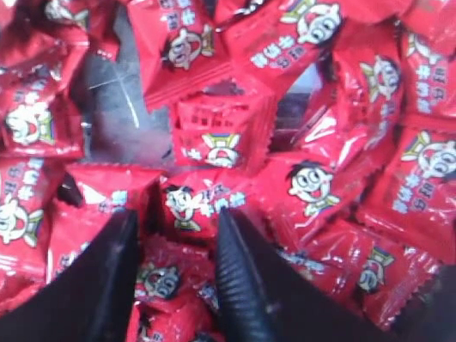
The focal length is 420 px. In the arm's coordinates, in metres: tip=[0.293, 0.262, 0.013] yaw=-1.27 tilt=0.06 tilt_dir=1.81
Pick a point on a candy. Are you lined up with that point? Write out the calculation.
Candy: pixel (193, 204)
Where the gripper would land: (180, 213)
Gap right in the picture: about 0.004 m
Gap up in the picture: about 0.003 m
Picture right, in the arm's axes = (cos(yaw), sin(yaw)) = (cos(-1.27), sin(-1.27)) = (0.296, -0.955)
Picture up, in the arm's axes = (-sin(yaw), cos(yaw)) = (0.955, 0.296)
Move = gap right * picture right + gap up * picture up = 0.004 * (0.296, -0.955) + 0.003 * (0.955, 0.296) = (0.004, -0.003) m
Target = tip + move = (0.293, 0.262) + (0.004, -0.003) = (0.297, 0.259) m
Distance to move = sqrt(0.004^2 + (-0.003)^2) = 0.005 m
Lined up (within 0.02 m)? 0.005 < 0.02, so yes
